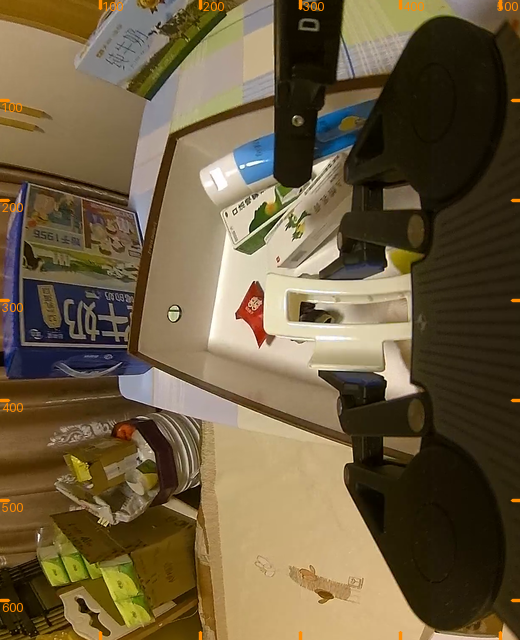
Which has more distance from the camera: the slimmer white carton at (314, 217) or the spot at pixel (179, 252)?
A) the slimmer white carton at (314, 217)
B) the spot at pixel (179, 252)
B
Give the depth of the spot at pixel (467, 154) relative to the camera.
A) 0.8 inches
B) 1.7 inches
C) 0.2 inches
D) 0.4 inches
B
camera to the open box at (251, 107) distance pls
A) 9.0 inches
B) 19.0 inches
A
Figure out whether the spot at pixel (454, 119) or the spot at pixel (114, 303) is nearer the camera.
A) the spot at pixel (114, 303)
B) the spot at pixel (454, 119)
B
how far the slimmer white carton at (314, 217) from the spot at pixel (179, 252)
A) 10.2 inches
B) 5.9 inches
B
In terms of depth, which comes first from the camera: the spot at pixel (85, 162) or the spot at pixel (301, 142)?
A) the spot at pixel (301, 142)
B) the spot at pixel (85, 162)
A
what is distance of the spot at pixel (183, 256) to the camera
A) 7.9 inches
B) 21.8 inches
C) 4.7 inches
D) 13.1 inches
D
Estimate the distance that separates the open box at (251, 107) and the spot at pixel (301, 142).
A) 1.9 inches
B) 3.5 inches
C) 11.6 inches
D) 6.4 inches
D
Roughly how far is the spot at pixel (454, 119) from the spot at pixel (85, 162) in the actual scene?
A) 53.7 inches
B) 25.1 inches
A
